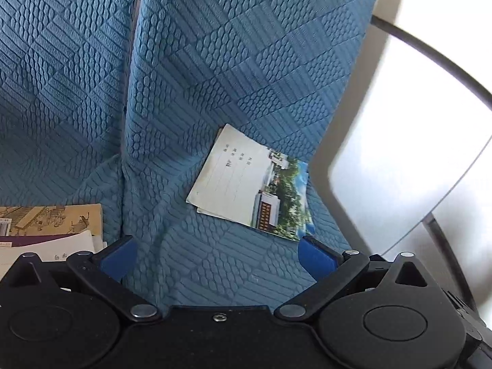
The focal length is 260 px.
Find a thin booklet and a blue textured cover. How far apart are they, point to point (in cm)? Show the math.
Thin booklet: at (247, 183), depth ≈ 42.9 cm
Blue textured cover: at (255, 47), depth ≈ 32.3 cm
Gap in the image plane ≈ 19.2 cm
Depth gap = 42.9 - 32.3 = 10.6 cm
Straight-line distance = sqrt(gap in the image plane^2 + depth gap^2) = sqrt(19.2^2 + 10.6^2) = 21.9 cm
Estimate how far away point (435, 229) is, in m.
0.314
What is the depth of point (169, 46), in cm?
29.2
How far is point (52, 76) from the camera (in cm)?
29.5
